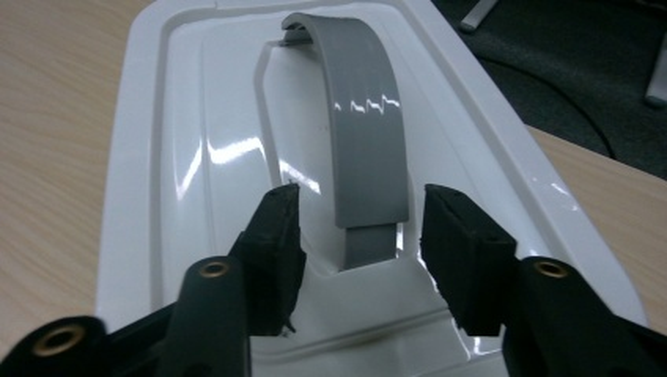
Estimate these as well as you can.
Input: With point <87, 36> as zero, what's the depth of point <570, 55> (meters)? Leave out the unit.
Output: 1.02
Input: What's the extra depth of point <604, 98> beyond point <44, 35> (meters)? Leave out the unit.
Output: 0.90
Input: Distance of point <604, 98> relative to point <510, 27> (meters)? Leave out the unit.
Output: 0.49
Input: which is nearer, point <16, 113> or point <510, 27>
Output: point <16, 113>
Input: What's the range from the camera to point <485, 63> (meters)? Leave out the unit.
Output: 1.36
